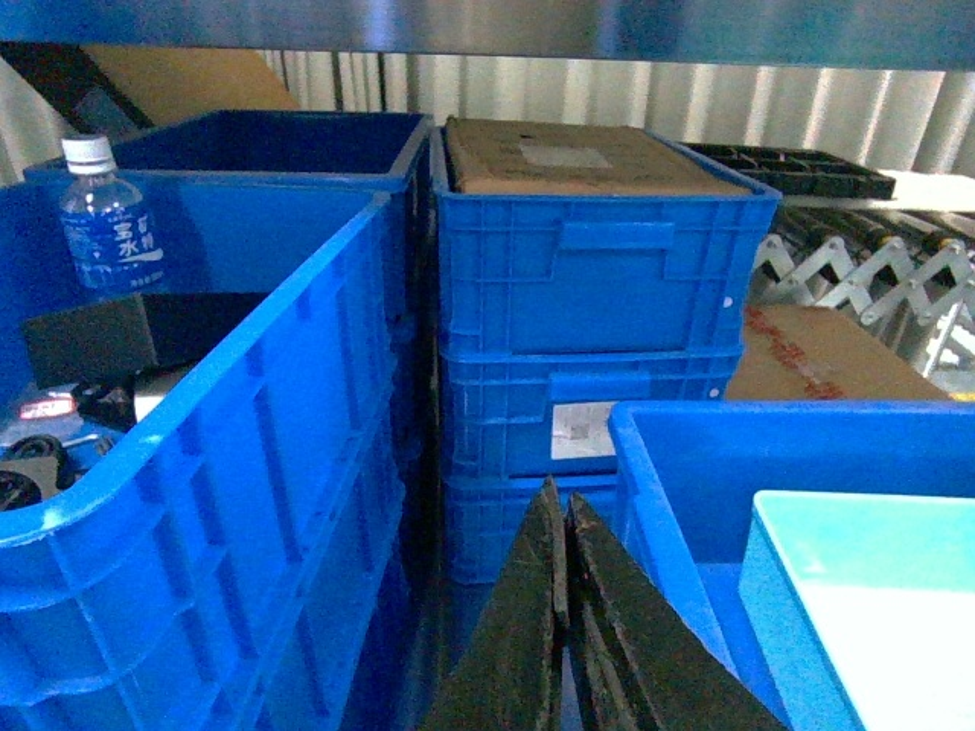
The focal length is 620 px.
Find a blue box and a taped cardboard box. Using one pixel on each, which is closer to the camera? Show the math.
Blue box: pixel (543, 273), depth ≈ 57.4 cm
Taped cardboard box: pixel (515, 159), depth ≈ 67.7 cm
Compare the depths: 57.4 < 67.7
Answer: blue box
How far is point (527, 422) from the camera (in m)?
0.646
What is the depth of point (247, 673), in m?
0.297
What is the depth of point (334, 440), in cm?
43.8
